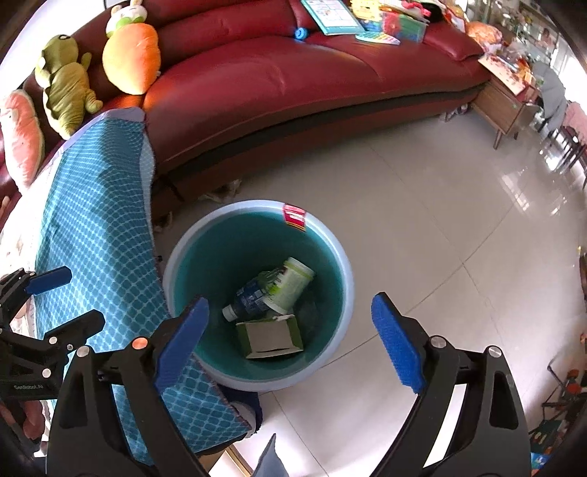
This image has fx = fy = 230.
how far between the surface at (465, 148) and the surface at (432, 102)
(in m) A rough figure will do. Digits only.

0.38

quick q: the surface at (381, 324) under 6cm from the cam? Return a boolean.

False

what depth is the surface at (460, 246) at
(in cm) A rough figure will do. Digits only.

67

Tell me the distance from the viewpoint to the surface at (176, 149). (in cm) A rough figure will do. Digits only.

46

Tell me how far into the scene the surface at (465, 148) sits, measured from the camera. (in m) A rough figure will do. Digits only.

0.90

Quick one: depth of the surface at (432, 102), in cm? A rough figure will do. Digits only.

74

